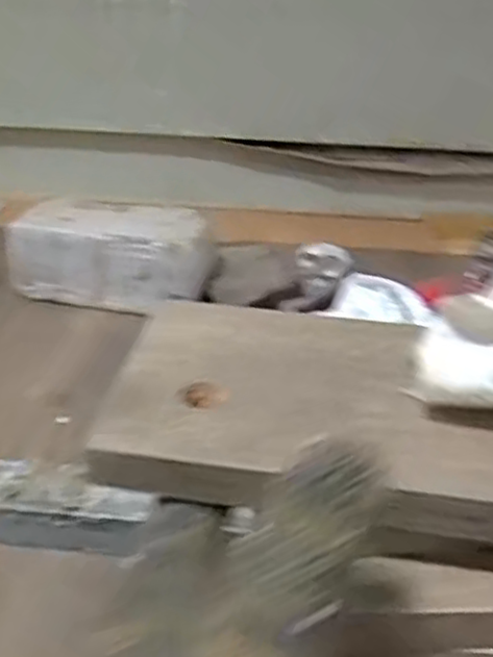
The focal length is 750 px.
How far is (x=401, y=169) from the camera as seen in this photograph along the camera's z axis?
48.79 inches

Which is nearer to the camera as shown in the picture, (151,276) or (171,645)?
(171,645)

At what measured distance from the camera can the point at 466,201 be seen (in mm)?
1273

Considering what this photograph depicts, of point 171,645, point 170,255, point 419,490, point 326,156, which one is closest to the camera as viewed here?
point 171,645

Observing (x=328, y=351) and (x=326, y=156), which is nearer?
(x=328, y=351)

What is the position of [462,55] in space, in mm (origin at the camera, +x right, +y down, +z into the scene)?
(407, -515, 1409)

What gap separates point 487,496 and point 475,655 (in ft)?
0.160

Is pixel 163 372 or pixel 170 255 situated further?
pixel 170 255

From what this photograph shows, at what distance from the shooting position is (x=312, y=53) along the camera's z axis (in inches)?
56.13

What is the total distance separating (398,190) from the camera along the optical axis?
1.271m

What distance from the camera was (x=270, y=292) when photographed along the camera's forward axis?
0.902 m

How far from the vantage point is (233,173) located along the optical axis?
1.255 m

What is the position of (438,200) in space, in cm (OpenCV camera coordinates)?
(32.3, -21.7, 127.5)

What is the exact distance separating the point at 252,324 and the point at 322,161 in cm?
99.5

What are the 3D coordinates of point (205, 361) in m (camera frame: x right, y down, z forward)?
(-0.014, 0.011, 0.260)

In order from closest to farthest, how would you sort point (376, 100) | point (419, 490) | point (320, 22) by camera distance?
point (419, 490)
point (320, 22)
point (376, 100)

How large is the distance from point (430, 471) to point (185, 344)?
0.317 ft

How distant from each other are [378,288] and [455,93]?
946 mm

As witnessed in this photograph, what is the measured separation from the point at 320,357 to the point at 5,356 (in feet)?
2.134

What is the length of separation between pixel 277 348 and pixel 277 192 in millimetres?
1036

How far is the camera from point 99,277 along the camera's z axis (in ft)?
2.861

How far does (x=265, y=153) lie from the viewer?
48.15 inches

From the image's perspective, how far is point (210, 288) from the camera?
0.915 m
